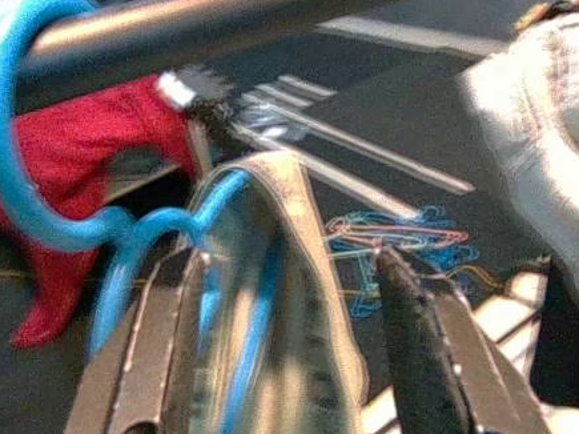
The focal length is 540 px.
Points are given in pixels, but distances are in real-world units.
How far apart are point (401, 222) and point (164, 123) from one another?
67.0 centimetres

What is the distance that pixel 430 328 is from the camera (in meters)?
0.085

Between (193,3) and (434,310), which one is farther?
(193,3)

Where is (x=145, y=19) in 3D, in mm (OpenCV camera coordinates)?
(-34, -46, 123)

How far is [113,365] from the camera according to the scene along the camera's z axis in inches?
2.97

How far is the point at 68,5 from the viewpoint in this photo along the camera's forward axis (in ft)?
0.381

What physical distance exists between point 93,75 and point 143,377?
7.5cm

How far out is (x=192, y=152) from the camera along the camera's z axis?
4.130 feet

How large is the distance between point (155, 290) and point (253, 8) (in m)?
0.087

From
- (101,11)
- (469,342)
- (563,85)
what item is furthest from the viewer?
(563,85)

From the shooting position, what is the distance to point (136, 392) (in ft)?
0.235

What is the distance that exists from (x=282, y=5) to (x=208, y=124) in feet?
3.472

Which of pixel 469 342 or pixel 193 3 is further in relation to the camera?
pixel 193 3

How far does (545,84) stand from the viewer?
0.423 meters

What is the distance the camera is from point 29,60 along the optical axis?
4.32 inches

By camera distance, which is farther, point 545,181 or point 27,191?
point 545,181

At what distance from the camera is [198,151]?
1276 mm

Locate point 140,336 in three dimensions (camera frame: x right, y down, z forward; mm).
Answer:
(-22, 17, 80)

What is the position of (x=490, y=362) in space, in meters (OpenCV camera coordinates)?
(0.028, 0.020, 0.078)

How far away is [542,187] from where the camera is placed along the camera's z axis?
0.435m

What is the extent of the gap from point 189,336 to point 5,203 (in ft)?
0.139

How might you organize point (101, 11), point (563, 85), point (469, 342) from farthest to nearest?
point (563, 85)
point (101, 11)
point (469, 342)

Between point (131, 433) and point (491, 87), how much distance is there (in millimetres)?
452
